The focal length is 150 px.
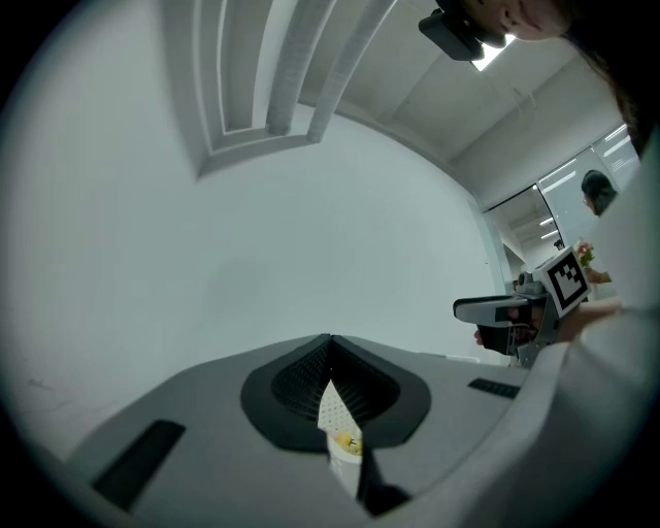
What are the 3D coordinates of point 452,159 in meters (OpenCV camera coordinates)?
(2.138, -1.823, 2.016)

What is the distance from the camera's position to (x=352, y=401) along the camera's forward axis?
0.075 metres

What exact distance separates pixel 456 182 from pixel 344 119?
1.707 meters

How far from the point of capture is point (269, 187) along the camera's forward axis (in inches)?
23.44

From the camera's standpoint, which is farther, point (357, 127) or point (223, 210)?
point (357, 127)

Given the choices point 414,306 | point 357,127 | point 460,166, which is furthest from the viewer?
point 460,166

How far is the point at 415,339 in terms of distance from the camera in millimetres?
652

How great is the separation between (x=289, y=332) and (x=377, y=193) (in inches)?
32.74

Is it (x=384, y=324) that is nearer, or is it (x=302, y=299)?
(x=302, y=299)

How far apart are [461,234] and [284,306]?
1.557 meters

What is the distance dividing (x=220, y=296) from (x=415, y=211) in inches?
44.51

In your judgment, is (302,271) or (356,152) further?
(356,152)

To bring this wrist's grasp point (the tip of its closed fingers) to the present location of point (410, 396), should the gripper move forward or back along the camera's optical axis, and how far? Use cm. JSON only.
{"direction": "back", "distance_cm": 6.9}

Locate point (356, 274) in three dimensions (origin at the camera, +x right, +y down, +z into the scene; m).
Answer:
(0.105, 0.050, 0.630)

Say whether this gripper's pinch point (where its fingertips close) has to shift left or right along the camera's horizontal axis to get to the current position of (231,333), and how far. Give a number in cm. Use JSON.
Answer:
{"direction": "left", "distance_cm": 32.0}

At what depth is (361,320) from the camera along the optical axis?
1.911 ft

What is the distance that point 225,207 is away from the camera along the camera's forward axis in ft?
1.657

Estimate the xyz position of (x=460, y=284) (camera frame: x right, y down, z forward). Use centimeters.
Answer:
(94.8, 15.7, 93.8)

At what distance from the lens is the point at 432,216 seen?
101.4 centimetres

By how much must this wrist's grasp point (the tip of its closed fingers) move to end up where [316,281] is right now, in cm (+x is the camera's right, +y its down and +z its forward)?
(-6.1, 1.4, 45.1)

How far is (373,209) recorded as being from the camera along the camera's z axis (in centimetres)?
77.8

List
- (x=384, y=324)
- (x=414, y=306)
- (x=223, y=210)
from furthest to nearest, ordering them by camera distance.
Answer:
(x=414, y=306) → (x=384, y=324) → (x=223, y=210)

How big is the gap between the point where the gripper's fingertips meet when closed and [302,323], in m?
0.435

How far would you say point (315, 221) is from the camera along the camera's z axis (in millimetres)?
629

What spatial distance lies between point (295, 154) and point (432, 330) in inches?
46.53

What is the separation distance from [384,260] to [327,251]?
0.927 ft

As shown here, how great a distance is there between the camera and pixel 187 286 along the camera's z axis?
39.6cm
